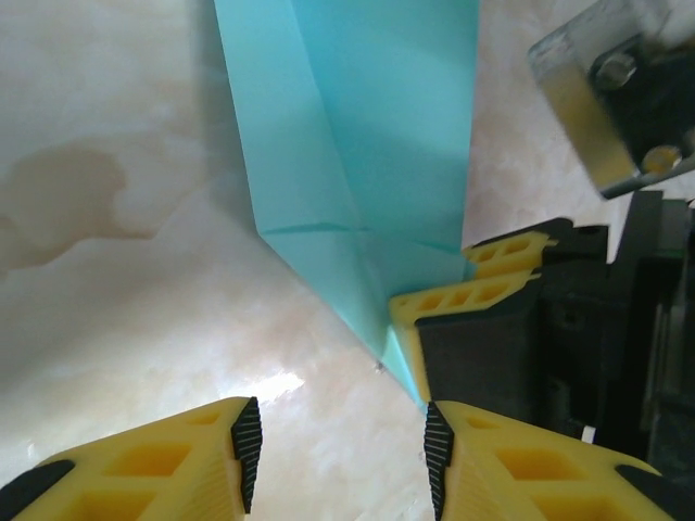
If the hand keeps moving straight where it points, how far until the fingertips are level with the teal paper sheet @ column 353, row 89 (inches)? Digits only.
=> 3.4
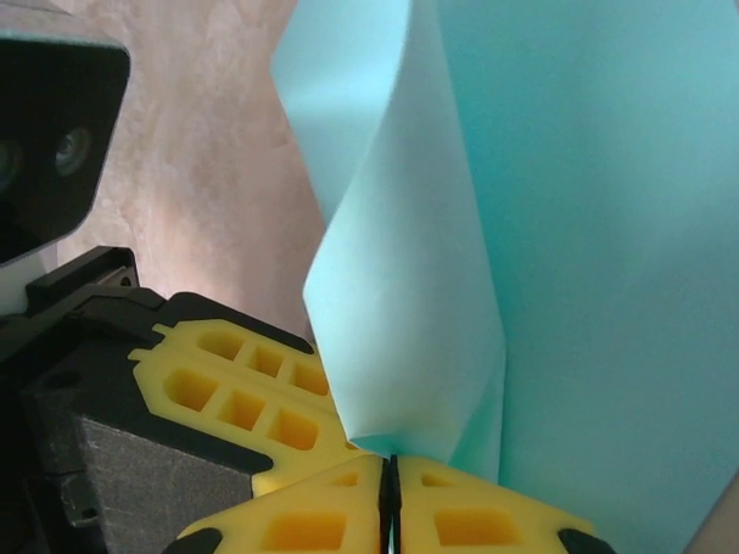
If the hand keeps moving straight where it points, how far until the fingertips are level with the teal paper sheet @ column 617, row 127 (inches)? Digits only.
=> 0.5
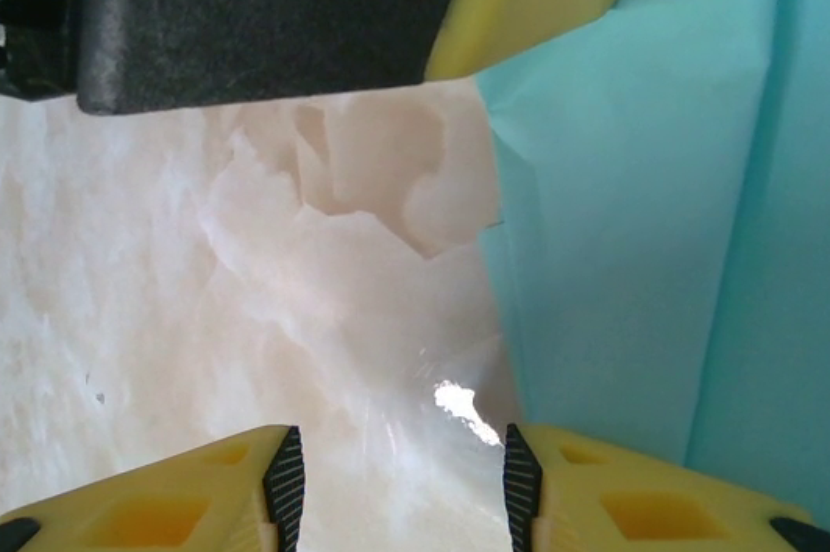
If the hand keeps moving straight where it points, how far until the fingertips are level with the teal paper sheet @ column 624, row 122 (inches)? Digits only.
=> 0.7
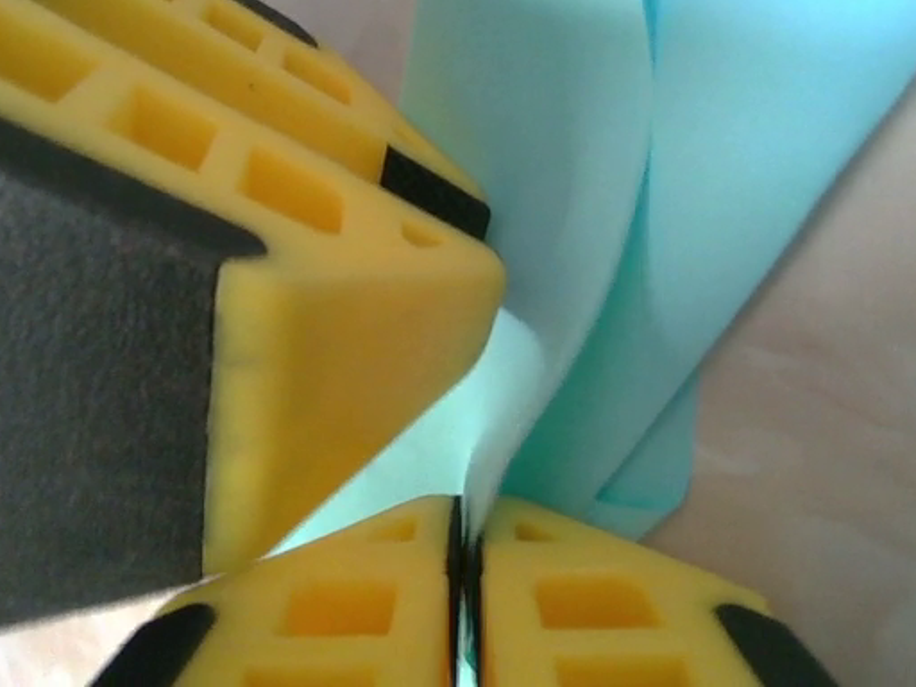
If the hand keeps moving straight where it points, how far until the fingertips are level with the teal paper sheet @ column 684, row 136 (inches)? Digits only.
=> 0.4
